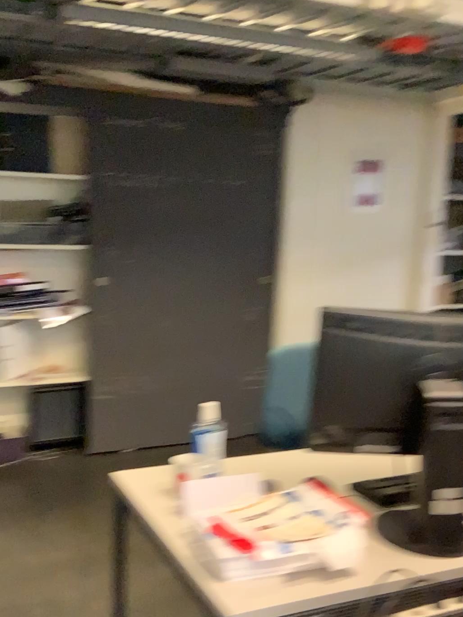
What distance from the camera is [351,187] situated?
4.83m

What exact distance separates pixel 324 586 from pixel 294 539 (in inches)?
4.8

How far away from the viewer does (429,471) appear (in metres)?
1.62

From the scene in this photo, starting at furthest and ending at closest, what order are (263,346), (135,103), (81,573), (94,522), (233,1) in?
(263,346), (135,103), (94,522), (81,573), (233,1)

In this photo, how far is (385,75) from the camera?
3398 mm

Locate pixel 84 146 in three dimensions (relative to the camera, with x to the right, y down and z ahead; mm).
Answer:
(-848, -930, 4175)

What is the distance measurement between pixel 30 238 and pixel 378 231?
7.63ft

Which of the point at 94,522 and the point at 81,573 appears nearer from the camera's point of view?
the point at 81,573

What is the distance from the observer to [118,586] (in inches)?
85.3

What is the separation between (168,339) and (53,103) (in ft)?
5.05

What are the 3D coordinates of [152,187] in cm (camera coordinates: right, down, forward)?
(-47, -71, 428)

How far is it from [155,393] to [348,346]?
2.91 m

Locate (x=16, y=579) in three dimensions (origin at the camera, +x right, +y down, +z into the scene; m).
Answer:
(-0.85, 1.08, 2.80)

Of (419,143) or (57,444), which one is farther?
(419,143)

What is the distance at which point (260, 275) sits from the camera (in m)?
4.69

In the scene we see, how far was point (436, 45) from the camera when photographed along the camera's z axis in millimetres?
2867

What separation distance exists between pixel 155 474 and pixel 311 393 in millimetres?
571

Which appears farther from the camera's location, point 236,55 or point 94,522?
point 94,522

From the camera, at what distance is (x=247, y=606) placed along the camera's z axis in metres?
1.39

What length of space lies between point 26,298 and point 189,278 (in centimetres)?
98

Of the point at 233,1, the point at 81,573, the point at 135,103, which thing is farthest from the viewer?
the point at 135,103

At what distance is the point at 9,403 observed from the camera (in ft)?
14.2

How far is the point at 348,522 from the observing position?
162 centimetres
